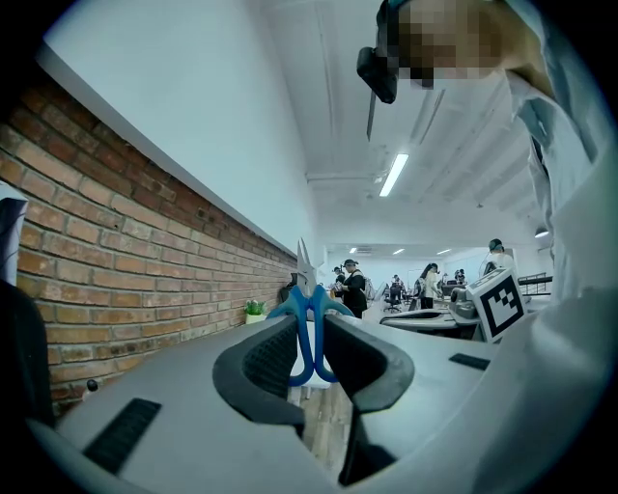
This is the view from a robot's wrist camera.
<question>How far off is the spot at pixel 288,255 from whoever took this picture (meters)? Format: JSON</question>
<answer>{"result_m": 2.061}</answer>
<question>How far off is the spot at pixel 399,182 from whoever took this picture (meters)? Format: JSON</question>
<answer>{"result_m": 3.110}</answer>
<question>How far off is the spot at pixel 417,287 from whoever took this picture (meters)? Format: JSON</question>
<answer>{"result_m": 2.606}</answer>
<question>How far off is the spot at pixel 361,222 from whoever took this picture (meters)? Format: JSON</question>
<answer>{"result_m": 3.834}</answer>
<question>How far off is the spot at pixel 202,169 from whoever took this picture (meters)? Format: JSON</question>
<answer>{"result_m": 0.468}</answer>
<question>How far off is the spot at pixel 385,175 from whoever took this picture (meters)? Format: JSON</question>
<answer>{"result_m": 2.353}</answer>
